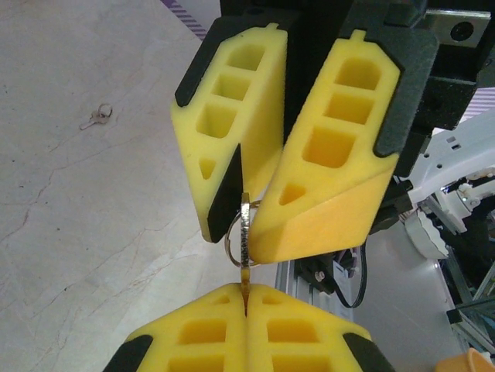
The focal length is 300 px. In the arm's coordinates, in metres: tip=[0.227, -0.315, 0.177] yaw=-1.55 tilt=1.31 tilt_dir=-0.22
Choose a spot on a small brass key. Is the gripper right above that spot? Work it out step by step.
Small brass key: at (245, 232)
Spot straight below the gripper: (245, 302)
Gap right in the image: about -0.017 m
Gap up in the image: about 0.007 m
Image right, in the arm's axes = (cos(yaw), sin(yaw)) = (cos(-1.55), sin(-1.55)) = (0.021, -1.000)
Image up, in the arm's axes = (-sin(yaw), cos(yaw)) = (1.000, 0.021)
Move = gap right * image right + gap up * image up = -0.017 * (0.021, -1.000) + 0.007 * (1.000, 0.021) = (0.007, 0.017) m
New position = tip + move = (0.227, -0.315) + (0.007, 0.017) = (0.234, -0.298) m
Distance to move = sqrt(0.007^2 + 0.017^2) = 0.018 m
Lined up (within 0.02 m)? 0.018 < 0.02, so yes
